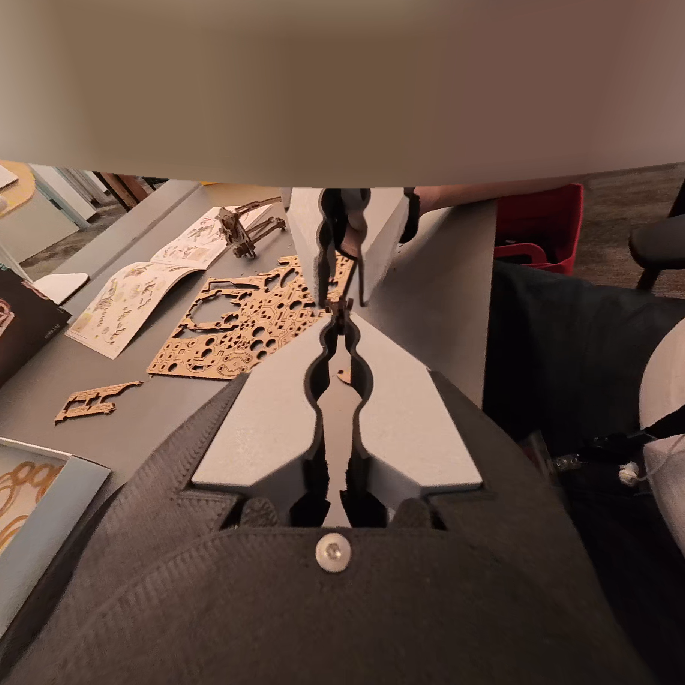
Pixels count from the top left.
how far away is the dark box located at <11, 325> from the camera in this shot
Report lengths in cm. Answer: About 36 cm.
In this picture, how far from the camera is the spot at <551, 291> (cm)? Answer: Roughly 36 cm.
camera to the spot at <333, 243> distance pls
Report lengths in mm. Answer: It's roughly 208 mm from the lens.
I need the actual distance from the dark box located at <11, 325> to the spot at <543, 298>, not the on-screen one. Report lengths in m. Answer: Just about 0.63 m.
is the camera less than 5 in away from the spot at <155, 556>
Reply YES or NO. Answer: YES
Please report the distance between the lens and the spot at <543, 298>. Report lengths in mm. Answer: 355 mm or so.
